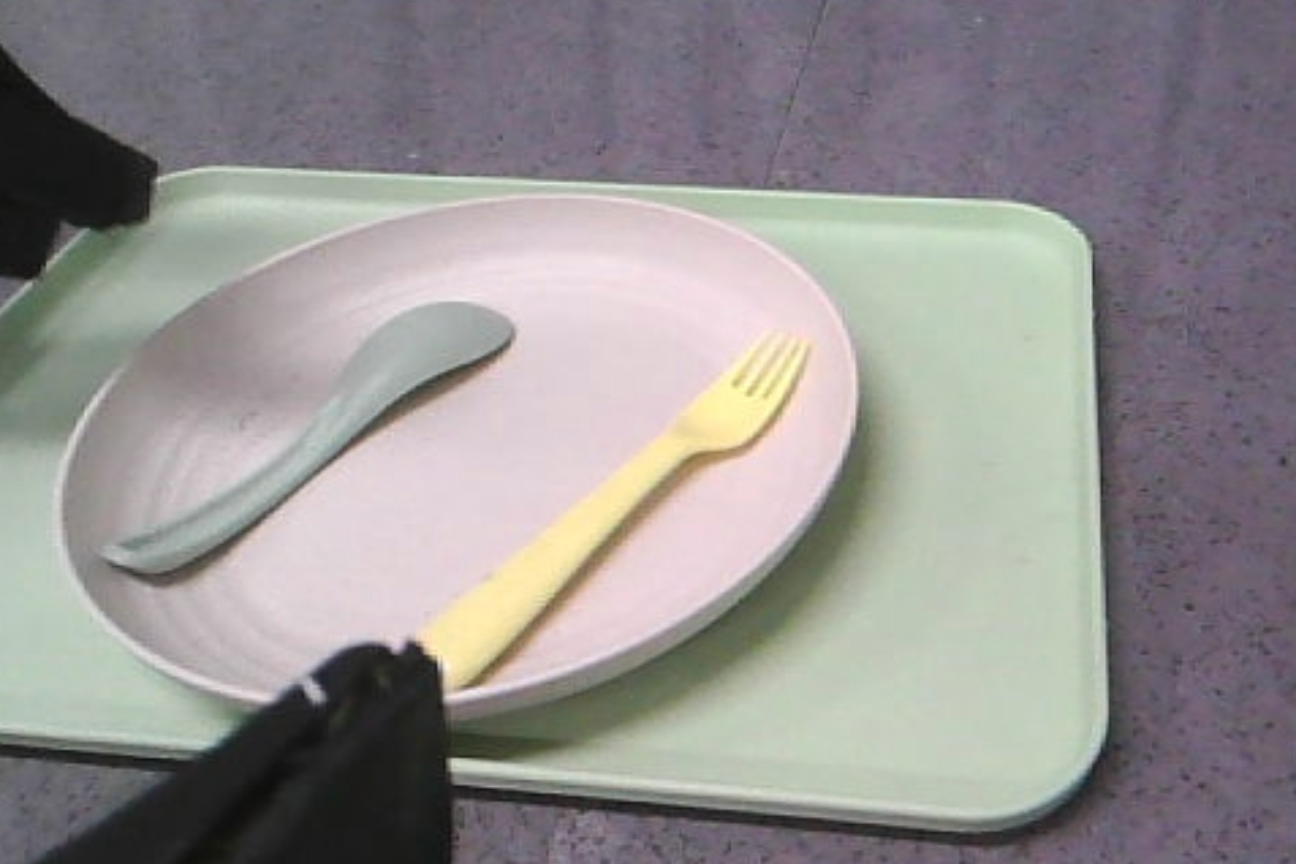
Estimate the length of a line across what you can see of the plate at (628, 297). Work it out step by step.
Real span ≈ 21.7 cm
Edges: (62, 551), (854, 371)
Apparent span = √((854 - 62)² + (551 - 371)²) = 812 px
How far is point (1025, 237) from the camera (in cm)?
50.6
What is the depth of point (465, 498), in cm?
40.1
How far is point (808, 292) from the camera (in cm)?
43.4
